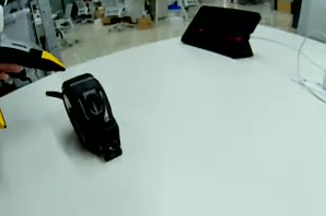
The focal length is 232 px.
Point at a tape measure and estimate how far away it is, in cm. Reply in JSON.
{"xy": [93, 112], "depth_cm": 25.3}
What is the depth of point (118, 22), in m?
4.130
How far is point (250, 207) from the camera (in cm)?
18.8
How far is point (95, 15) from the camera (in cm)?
446.0
